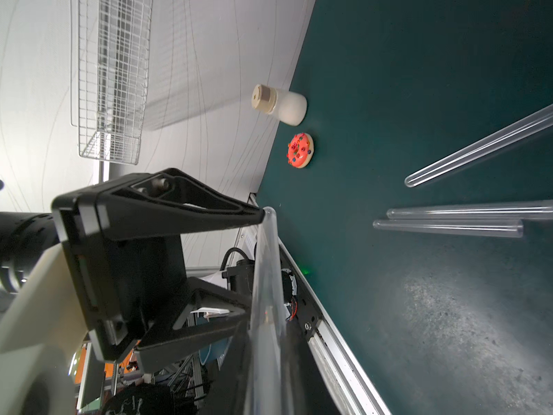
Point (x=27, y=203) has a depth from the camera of 49.0cm.
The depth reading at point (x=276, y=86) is 57.9cm.
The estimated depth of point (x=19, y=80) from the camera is 40.2cm.
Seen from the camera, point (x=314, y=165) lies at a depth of 47.7cm.
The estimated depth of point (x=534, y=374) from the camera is 20.8cm.
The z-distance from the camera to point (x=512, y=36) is 23.5cm.
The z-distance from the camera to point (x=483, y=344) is 23.6cm.
